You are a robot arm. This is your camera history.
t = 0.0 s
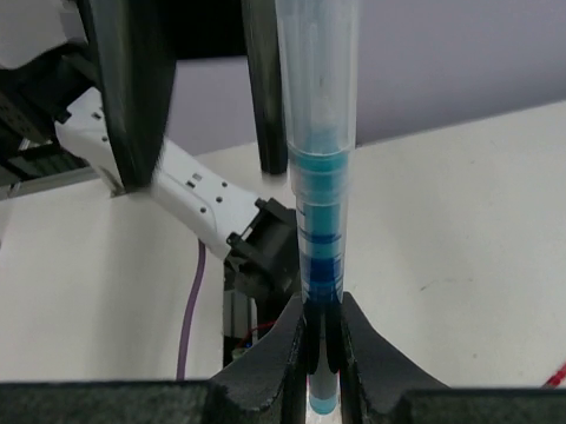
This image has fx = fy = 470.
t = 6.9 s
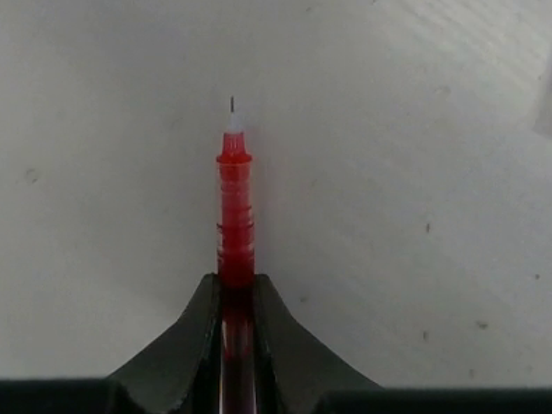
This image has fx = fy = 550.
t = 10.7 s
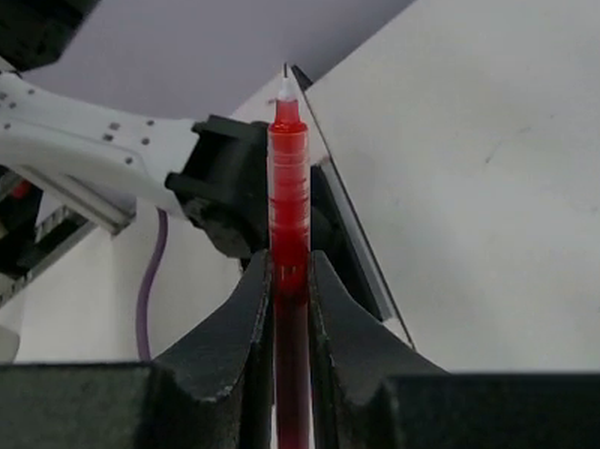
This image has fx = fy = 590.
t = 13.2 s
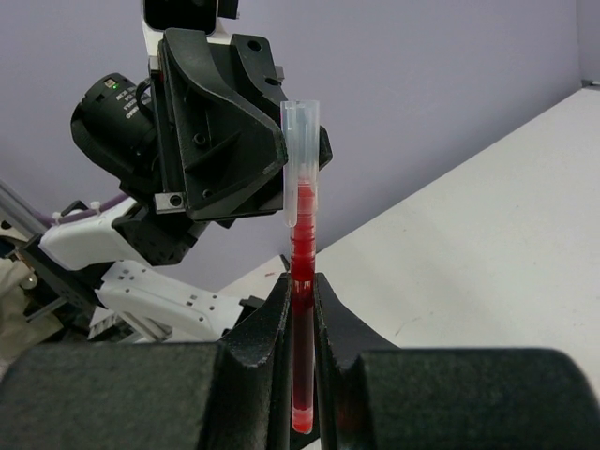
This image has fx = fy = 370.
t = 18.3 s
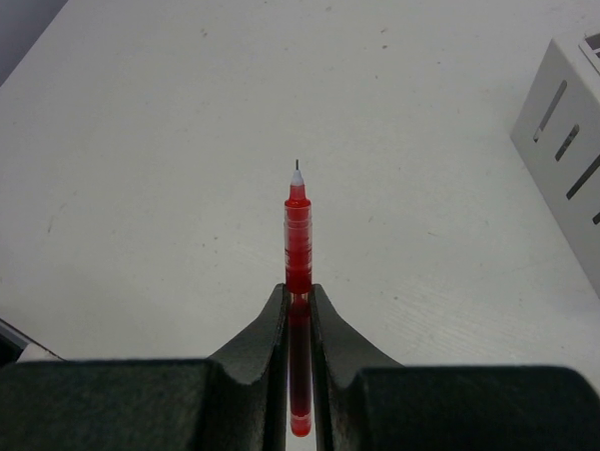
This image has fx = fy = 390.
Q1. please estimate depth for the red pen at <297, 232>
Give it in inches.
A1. 5.3

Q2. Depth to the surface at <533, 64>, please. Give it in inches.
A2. 17.1

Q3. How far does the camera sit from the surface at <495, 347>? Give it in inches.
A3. 13.2

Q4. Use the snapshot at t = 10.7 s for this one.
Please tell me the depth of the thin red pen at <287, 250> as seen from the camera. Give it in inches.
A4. 5.5

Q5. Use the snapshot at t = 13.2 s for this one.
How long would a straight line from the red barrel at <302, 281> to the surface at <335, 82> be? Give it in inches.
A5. 22.8

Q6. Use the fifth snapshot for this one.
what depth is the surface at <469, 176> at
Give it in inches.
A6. 15.8

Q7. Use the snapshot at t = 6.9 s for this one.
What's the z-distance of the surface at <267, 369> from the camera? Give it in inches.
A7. 3.8

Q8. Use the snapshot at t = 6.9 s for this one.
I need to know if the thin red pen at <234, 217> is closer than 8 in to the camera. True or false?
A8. true

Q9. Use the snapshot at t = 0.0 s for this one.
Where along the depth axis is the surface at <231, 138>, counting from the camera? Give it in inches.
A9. 29.4

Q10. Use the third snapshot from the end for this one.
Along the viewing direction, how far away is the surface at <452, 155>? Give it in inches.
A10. 18.8

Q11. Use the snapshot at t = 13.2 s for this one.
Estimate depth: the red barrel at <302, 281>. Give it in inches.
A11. 5.5

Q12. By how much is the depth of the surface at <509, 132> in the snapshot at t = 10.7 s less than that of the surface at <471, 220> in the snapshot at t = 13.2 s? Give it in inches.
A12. 6.2

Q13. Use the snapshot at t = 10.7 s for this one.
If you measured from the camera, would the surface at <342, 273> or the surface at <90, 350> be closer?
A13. surface at <342, 273>

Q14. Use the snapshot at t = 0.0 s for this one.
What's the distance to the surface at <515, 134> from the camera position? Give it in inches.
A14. 25.2

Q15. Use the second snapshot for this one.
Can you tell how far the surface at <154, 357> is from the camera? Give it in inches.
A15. 3.6

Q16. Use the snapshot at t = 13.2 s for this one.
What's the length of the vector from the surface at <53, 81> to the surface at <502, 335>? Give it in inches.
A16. 27.8

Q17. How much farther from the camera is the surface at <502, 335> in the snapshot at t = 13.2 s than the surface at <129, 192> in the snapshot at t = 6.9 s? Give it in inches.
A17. 11.7

